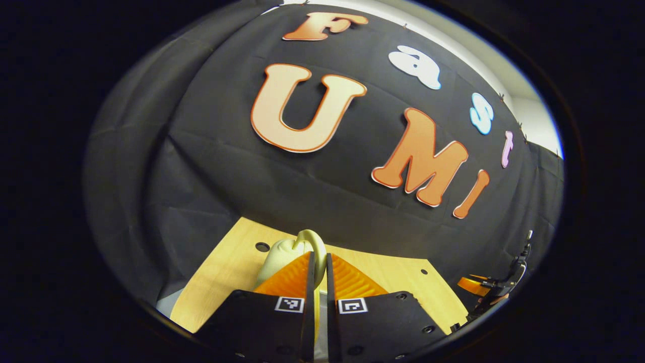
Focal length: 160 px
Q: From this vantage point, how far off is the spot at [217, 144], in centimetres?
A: 49.1 cm
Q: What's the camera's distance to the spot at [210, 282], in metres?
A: 0.290 m
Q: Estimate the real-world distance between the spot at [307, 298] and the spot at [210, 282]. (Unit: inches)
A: 17.6 in
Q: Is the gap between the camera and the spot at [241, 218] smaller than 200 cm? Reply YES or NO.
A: YES
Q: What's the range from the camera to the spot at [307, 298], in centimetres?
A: 7.0 cm
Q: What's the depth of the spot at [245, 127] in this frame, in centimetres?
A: 46.9 cm
